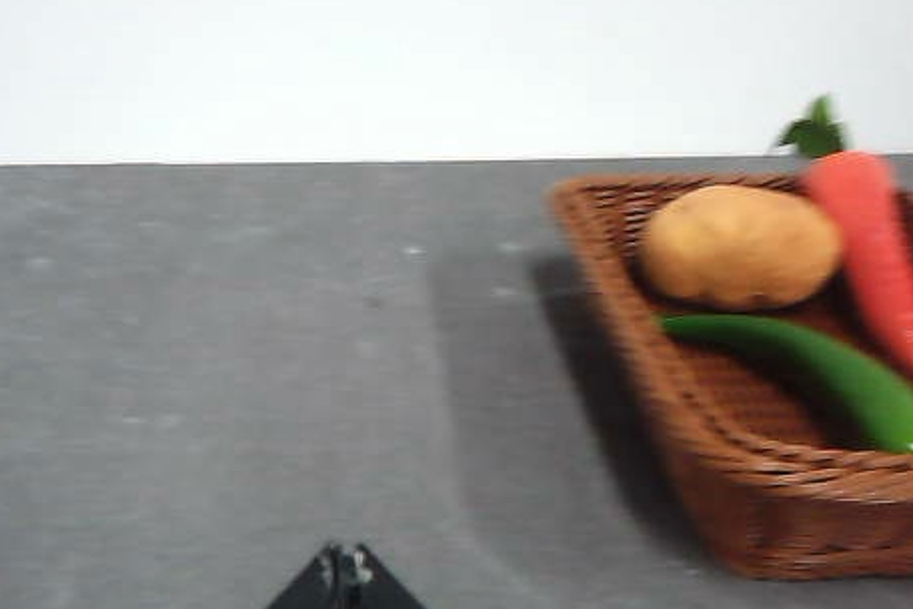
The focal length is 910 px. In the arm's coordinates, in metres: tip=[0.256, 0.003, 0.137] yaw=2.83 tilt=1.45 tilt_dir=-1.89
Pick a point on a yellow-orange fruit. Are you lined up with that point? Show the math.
Yellow-orange fruit: pixel (741, 243)
Spot straight below the gripper: below the image
Error right in the image ~ 0.195 m
Error up in the image ~ 0.321 m
Image right, in the arm's axes = (cos(yaw), sin(yaw)) = (cos(2.83), sin(2.83)) = (-0.952, 0.307)
Image up, in the arm's axes = (-sin(yaw), cos(yaw)) = (-0.307, -0.952)
Move = error right * image right + error up * image up = 0.195 * (-0.952, 0.307) + 0.321 * (-0.307, -0.952) = (-0.284, -0.246) m
New position = tip + move = (0.256, 0.003) + (-0.284, -0.246) = (-0.028, -0.243) m
Distance to move = sqrt((-0.284)**2 + (-0.246)**2) = 0.376 m
Lined up (within 0.02 m)? 0.376 >= 0.02, so no
